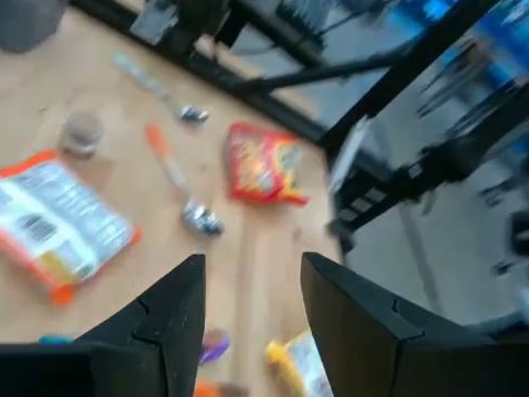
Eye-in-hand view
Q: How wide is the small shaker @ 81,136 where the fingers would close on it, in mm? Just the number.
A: 38
